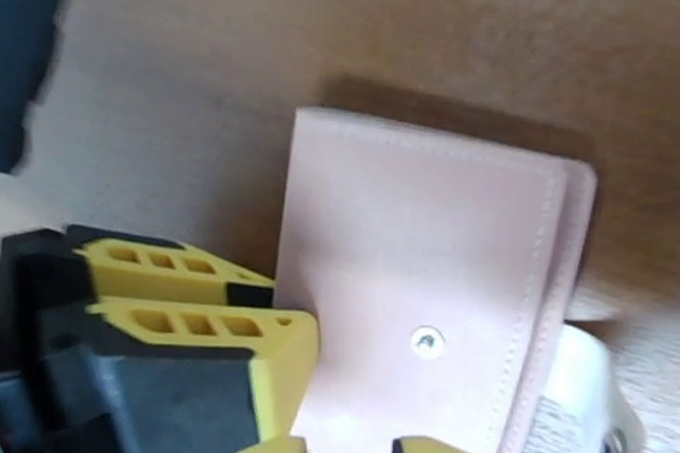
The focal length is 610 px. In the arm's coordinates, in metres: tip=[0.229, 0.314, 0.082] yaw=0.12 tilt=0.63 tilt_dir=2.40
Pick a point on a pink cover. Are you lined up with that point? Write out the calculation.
Pink cover: at (415, 229)
Spot straight below the gripper: (486, 332)
Offset right in the image ~ -0.019 m
Offset up in the image ~ 0.026 m
Image right, in the arm's axes = (cos(yaw), sin(yaw)) = (cos(0.12), sin(0.12)) = (0.993, 0.120)
Image up, in the arm's axes = (-sin(yaw), cos(yaw)) = (-0.120, 0.993)
Move = offset right * image right + offset up * image up = -0.019 * (0.993, 0.120) + 0.026 * (-0.120, 0.993) = (-0.022, 0.024) m
New position = tip + move = (0.229, 0.314) + (-0.022, 0.024) = (0.207, 0.338) m
Length of the move = sqrt((-0.022)**2 + 0.024**2) = 0.033 m
Lined up (within 0.02 m)? 0.033 >= 0.02, so no
